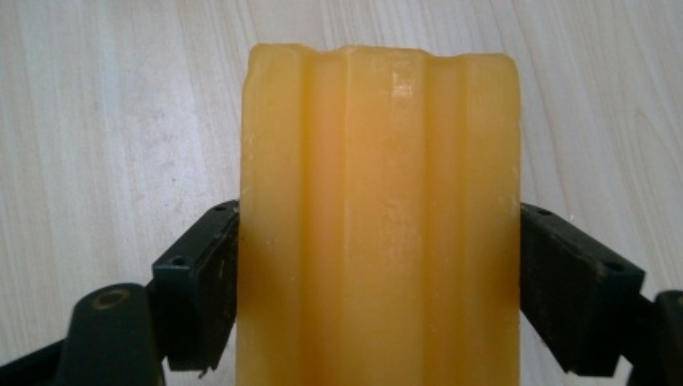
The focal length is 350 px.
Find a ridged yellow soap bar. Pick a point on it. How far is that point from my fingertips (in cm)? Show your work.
Where the fingertips would meet: at (368, 219), depth ≈ 11.2 cm
Ridged yellow soap bar: at (379, 200), depth ≈ 8.1 cm
Ahead = object depth - fingertip depth = 8.1 - 11.2 = -3.1 cm
Right of the fingertips ≈ 0.0 cm
Down from the fingertips ≈ -0.7 cm
Distance = √(ahead² + right² + down²) = √((-3.1)² + 0.0² + (-0.7)²) = 3.2 cm
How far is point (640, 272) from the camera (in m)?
0.063
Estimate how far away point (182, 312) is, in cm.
6.6
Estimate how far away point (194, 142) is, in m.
0.181
